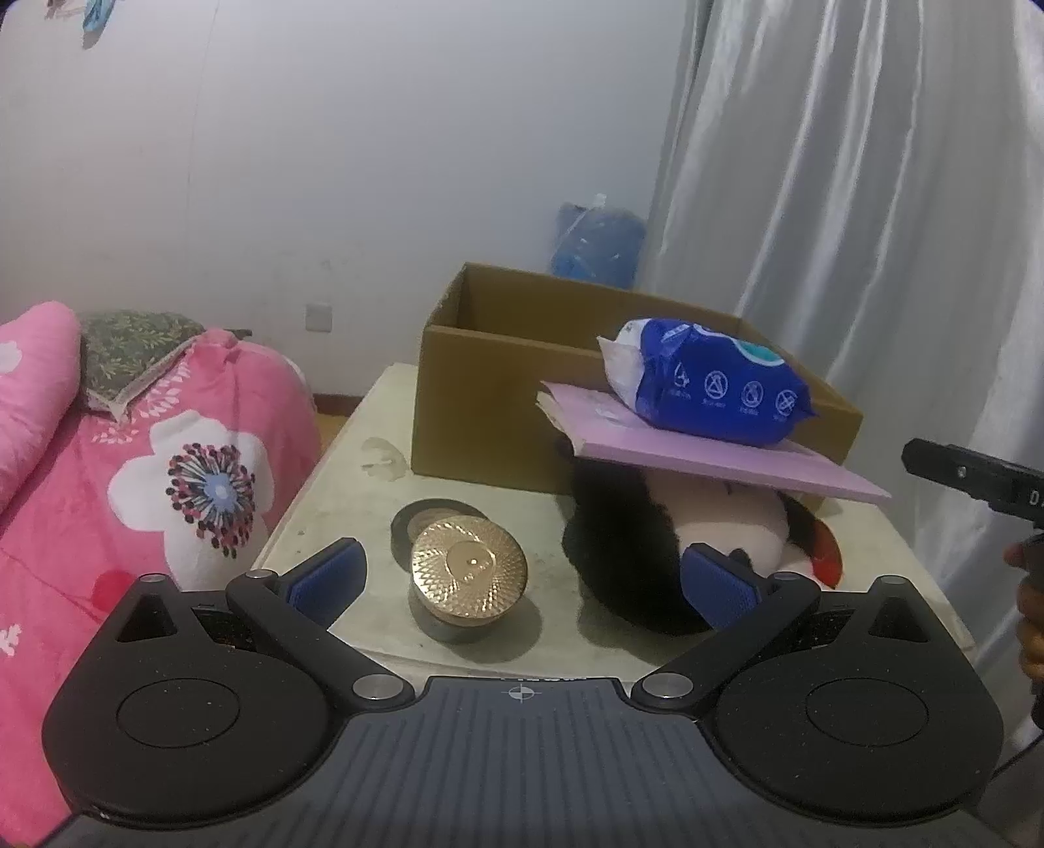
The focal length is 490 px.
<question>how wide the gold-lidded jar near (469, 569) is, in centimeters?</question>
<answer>Approximately 5.2 centimetres.</answer>
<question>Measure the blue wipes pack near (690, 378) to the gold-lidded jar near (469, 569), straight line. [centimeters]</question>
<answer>Approximately 14.0 centimetres.</answer>
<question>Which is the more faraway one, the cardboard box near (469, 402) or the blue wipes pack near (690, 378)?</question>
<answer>The cardboard box.</answer>
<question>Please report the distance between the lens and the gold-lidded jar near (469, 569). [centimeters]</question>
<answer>Approximately 20.7 centimetres.</answer>
